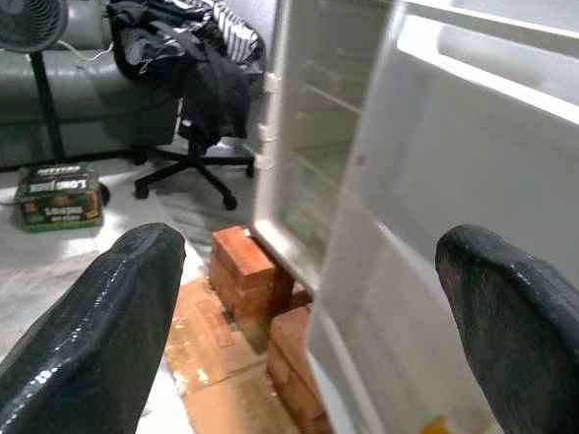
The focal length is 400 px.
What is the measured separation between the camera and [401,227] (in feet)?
1.66

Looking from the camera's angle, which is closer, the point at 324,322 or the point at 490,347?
the point at 490,347

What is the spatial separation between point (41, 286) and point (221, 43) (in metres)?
0.99

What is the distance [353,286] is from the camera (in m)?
0.65

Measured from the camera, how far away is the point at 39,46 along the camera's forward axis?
111.9 centimetres

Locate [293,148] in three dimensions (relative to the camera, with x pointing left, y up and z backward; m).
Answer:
(-0.011, 0.180, -1.031)

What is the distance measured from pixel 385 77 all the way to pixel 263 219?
0.68 m

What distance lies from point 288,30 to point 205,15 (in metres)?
0.69

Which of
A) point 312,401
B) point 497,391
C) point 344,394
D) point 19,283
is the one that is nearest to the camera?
point 497,391

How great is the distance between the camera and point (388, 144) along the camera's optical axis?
533 millimetres

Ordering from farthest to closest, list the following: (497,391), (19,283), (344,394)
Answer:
(19,283) → (344,394) → (497,391)

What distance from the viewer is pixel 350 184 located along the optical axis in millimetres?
567

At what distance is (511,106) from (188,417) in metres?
0.87

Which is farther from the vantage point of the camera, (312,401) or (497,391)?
(312,401)

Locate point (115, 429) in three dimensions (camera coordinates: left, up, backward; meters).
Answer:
(0.029, -0.035, -0.065)

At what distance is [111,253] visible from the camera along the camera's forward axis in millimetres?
77

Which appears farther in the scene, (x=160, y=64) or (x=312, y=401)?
(x=160, y=64)

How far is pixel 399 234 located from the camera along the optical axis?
1.618 ft

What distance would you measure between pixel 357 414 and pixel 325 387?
0.09 m

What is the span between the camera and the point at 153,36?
49.47 inches

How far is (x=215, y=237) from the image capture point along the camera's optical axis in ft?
3.67

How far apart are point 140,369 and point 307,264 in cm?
93.0

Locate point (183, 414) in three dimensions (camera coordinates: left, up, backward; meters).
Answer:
(0.239, -0.446, -0.883)
